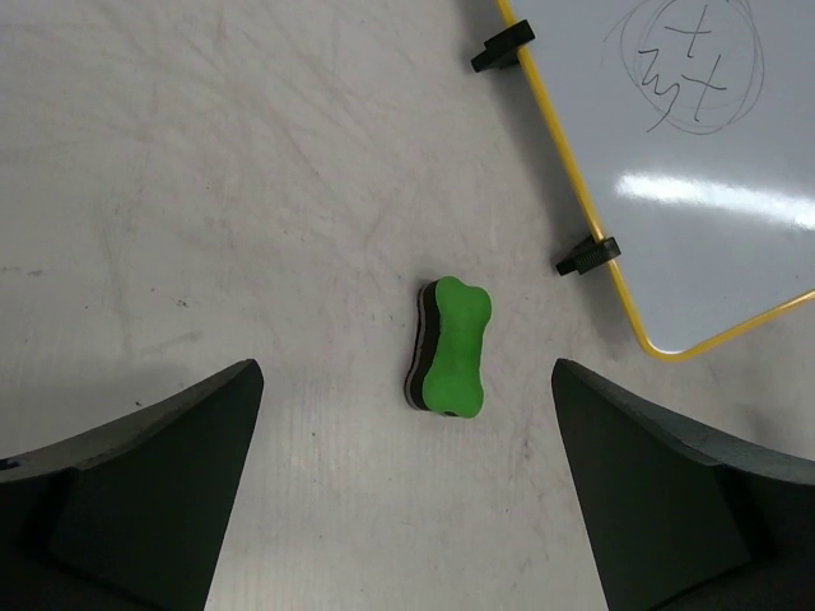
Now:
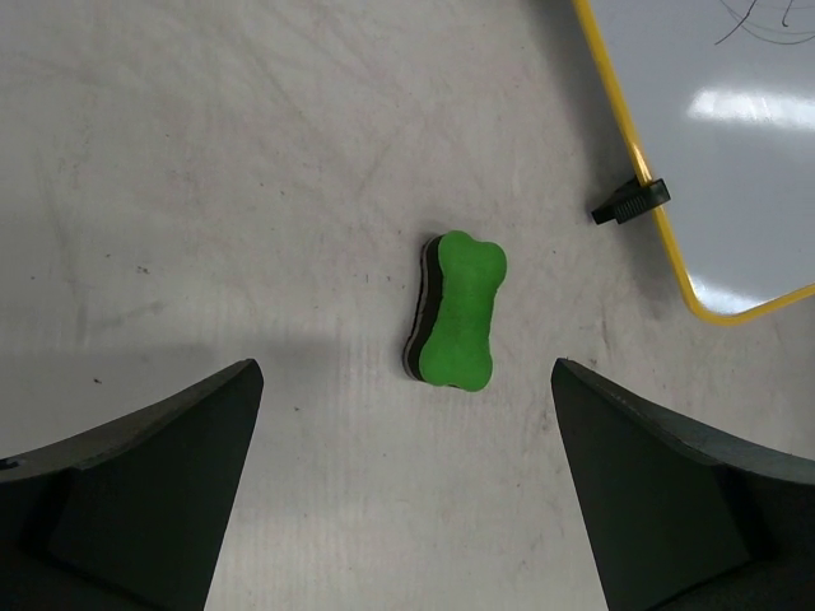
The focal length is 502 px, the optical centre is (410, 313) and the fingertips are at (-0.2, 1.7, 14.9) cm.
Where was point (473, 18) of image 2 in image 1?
[454, 103]
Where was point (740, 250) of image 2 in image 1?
[679, 297]
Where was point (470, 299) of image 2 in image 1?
[463, 335]
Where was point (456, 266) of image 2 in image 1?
[450, 306]
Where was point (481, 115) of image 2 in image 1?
[463, 181]
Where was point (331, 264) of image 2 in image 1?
[343, 303]
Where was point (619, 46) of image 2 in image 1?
[573, 129]
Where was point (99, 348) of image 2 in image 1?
[142, 373]
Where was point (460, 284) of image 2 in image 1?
[454, 322]
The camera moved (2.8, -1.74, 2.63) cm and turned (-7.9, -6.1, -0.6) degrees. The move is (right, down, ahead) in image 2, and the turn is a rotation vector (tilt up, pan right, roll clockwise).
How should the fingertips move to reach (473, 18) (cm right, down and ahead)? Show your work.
In image 1: (454, 103)
Lens distortion: small
Without the rotation = (454, 103) rotated by (7.9, 6.1, 0.6) degrees = (517, 13)
Disparity in x = 517 - 473 = 44 px
Pixels from centre = 517 - 410 = 107 px
Depth = (focal length × move right - pixels from centre × move ahead) / disparity = (502 × 2.8 - 107 × 2.63) / 44 = (1405.6 - 281.41) / 44 = 1124.19 / 44 = 25.5 cm
Right of the camera ≈ 3.3 cm
Down from the camera ≈ -15.2 cm
Offset = (right, down, depth) - fingertips = (3.3, -15.2, 25.5) - (-0.2, 1.7, 14.9) = (3.5, -16.9, 10.6) cm
Would the fingertips close on that exact spot? no
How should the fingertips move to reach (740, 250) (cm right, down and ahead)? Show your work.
In image 1: (679, 297)
Lens distortion: small
Without the rotation = (679, 297) rotated by (7.9, 6.1, 0.6) degrees = (757, 227)
Disparity in y = 227 - 250 = -23 px
Pixels from centre = 227 - 313 = -86 px
Depth = (focal length × move down - pixels from centre × move ahead) / disparity = (502 × (-1.74) - (-86) × 2.63) / (-23) = (-873.48 - (-226.18)) / (-23) = -647.3 / (-23) = 28.1 cm
Right of the camera ≈ 18.8 cm
Down from the camera ≈ -3.6 cm
Offset = (right, down, depth) - fingertips = (18.8, -3.6, 28.1) - (-0.2, 1.7, 14.9) = (19.0, -5.3, 13.2) cm
Would the fingertips close on that exact spot? no
